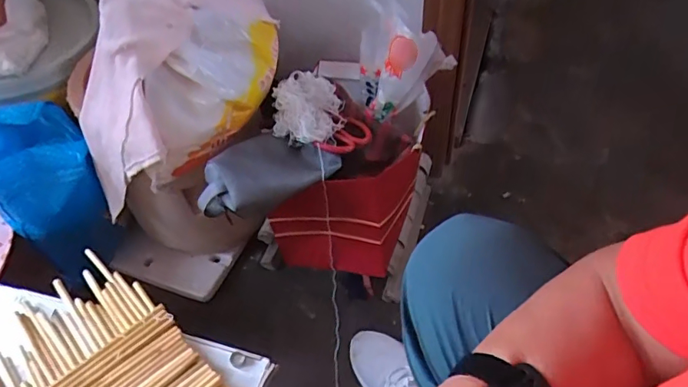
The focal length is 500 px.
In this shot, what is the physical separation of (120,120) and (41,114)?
17.9cm

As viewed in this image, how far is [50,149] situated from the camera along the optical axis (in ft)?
2.49

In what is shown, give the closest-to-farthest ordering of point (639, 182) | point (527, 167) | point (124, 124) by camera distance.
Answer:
point (124, 124) < point (527, 167) < point (639, 182)

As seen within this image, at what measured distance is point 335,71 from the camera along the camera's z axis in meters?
0.87

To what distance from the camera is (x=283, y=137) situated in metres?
0.72

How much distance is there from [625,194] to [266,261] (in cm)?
100.7

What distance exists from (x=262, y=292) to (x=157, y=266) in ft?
0.71

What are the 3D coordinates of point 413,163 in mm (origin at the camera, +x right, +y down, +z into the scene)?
(97, -41, 699)

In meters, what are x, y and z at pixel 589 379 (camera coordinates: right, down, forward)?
(0.156, 0.118, 0.319)

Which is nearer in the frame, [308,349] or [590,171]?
[308,349]

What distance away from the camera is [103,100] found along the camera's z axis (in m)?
0.70

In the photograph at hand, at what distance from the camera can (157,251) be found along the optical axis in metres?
0.98

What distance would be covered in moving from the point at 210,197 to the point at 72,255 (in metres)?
0.43

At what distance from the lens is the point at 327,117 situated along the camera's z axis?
0.72 meters

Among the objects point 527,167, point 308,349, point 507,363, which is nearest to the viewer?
point 507,363

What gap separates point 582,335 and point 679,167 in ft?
4.40

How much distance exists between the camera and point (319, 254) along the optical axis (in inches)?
32.52

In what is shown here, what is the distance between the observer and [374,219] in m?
0.72

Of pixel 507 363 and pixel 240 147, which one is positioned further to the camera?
pixel 240 147

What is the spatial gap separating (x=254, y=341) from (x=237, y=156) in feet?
1.38

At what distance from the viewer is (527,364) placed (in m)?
0.32

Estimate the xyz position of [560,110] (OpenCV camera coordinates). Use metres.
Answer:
(0.662, -0.254, 1.534)

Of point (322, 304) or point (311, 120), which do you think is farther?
point (322, 304)
